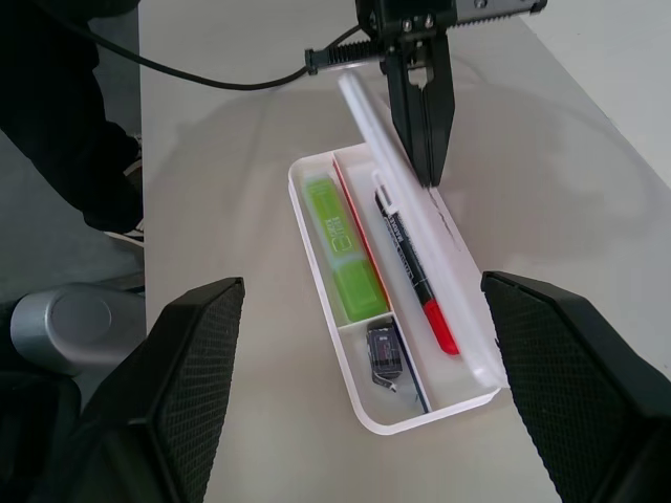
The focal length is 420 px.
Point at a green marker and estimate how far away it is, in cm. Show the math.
Pixel: (354, 278)
Opposite edges: (326, 253), (358, 241)
Span in the image = √((358 - 326)² + (253 - 241)²) = 34 px
Real span ≈ 2.3 cm
Distance = focal length · real span / span in the image = 420 · 2.3 / 34 = 28.4 cm
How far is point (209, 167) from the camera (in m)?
0.337
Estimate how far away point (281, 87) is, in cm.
38.0
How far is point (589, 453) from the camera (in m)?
0.063
